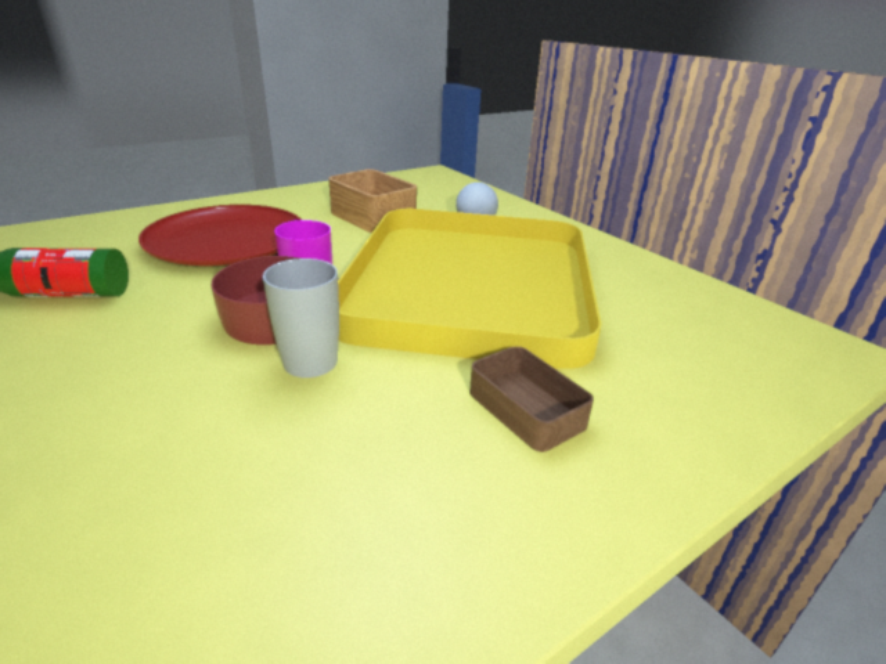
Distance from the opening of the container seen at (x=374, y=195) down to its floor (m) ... 0.047
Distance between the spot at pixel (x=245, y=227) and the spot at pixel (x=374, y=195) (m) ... 0.180
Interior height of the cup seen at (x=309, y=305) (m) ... 0.079
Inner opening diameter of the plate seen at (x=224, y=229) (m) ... 0.188
